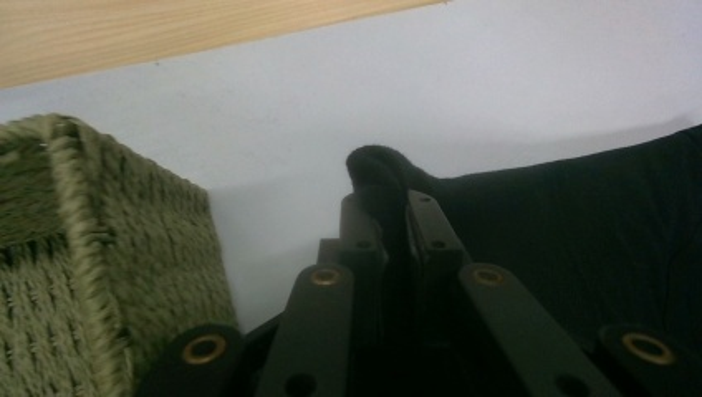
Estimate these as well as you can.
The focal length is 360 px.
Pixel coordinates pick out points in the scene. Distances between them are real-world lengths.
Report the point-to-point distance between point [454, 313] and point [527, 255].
6.0 inches

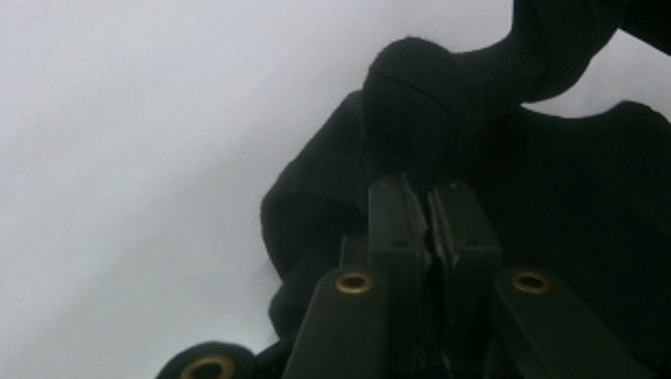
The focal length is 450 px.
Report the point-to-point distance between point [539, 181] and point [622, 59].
7.3 inches

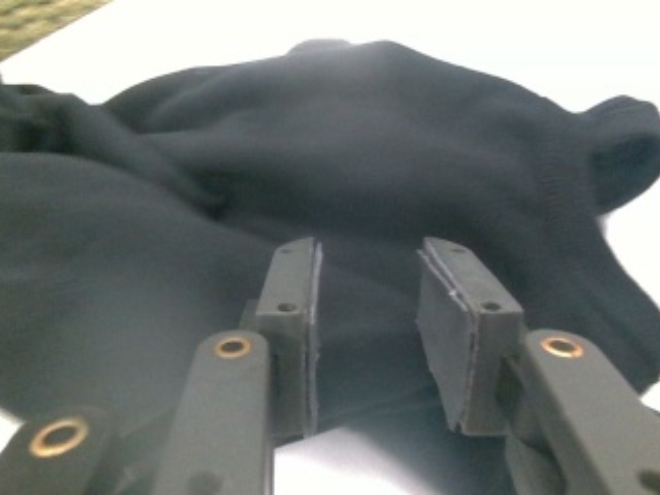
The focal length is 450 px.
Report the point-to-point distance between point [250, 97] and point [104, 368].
5.0 inches

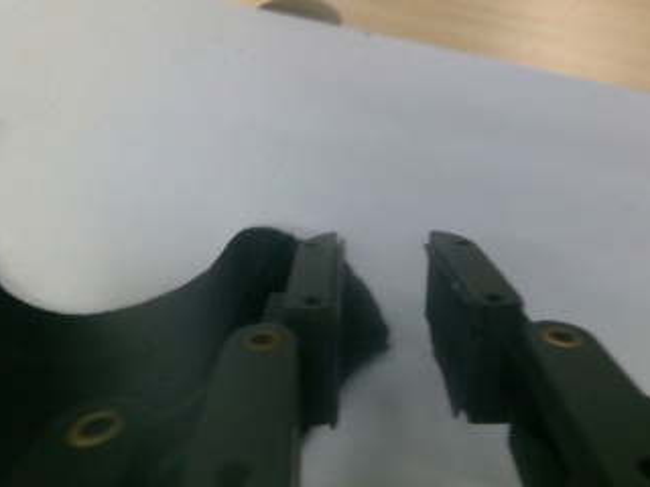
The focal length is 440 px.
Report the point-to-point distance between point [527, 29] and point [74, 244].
8.6 inches

